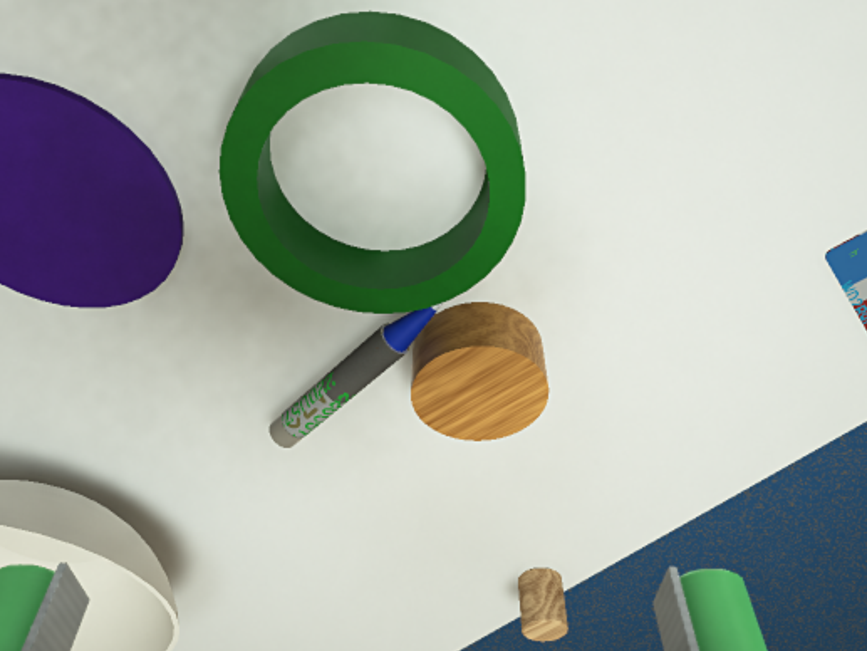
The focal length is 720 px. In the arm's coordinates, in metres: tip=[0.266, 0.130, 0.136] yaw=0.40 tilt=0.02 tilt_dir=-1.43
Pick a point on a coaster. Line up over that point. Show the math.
Coaster: at (42, 190)
Where the gripper would land: (407, 139)
Error right in the image ≈ -0.129 m
Error up in the image ≈ -0.020 m
Image right, in the arm's axes = (cos(yaw), sin(yaw)) = (cos(0.40), sin(0.40)) = (0.921, 0.389)
Image up, in the arm's axes = (-sin(yaw), cos(yaw)) = (-0.389, 0.921)
Move = error right × image right + error up × image up = -0.129 × (0.921, 0.389) + (-0.020) × (-0.389, 0.921) = (-0.111, -0.069) m
New position = tip + move = (0.266, 0.130) + (-0.111, -0.069) = (0.155, 0.061) m
Distance to move = √((-0.111)² + (-0.069)²) = 0.131 m
Lined up to begin with (within 0.02 m)? 0.131 ≥ 0.02, so no
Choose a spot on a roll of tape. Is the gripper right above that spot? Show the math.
Roll of tape: at (383, 61)
Where the gripper would land: (407, 139)
Error right in the image ≈ -0.005 m
Error up in the image ≈ 0.037 m
Image right, in the arm's axes = (cos(yaw), sin(yaw)) = (cos(0.40), sin(0.40)) = (0.921, 0.389)
Image up, in the arm's axes = (-sin(yaw), cos(yaw)) = (-0.389, 0.921)
Move = error right × image right + error up × image up = -0.005 × (0.921, 0.389) + 0.037 × (-0.389, 0.921) = (-0.019, 0.032) m
New position = tip + move = (0.266, 0.130) + (-0.019, 0.032) = (0.247, 0.162) m
Distance to move = √((-0.019)² + 0.032²) = 0.037 m
Lined up (within 0.02 m)? 0.037 ≥ 0.02, so no
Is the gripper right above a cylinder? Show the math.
Cylinder: at (478, 373)
Where the gripper would land: (407, 139)
Error right in the image ≈ 0.030 m
Error up in the image ≈ -0.085 m
Image right, in the arm's axes = (cos(yaw), sin(yaw)) = (cos(0.40), sin(0.40)) = (0.921, 0.389)
Image up, in the arm's axes = (-sin(yaw), cos(yaw)) = (-0.389, 0.921)
Move = error right × image right + error up × image up = 0.030 × (0.921, 0.389) + (-0.085) × (-0.389, 0.921) = (0.061, -0.067) m
New position = tip + move = (0.266, 0.130) + (0.061, -0.067) = (0.327, 0.063) m
Distance to move = √(0.061² + (-0.067)²) = 0.091 m
Lined up (within 0.02 m)? 0.091 ≥ 0.02, so no
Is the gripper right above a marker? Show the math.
Marker: at (349, 378)
Where the gripper would land: (407, 139)
Error right in the image ≈ -0.025 m
Error up in the image ≈ -0.102 m
Image right, in the arm's axes = (cos(yaw), sin(yaw)) = (cos(0.40), sin(0.40)) = (0.921, 0.389)
Image up, in the arm's axes = (-sin(yaw), cos(yaw)) = (-0.389, 0.921)
Move = error right × image right + error up × image up = -0.025 × (0.921, 0.389) + (-0.102) × (-0.389, 0.921) = (0.017, -0.104) m
New position = tip + move = (0.266, 0.130) + (0.017, -0.104) = (0.283, 0.026) m
Distance to move = √(0.017² + (-0.104)²) = 0.105 m
Lined up (within 0.02 m)? 0.105 ≥ 0.02, so no
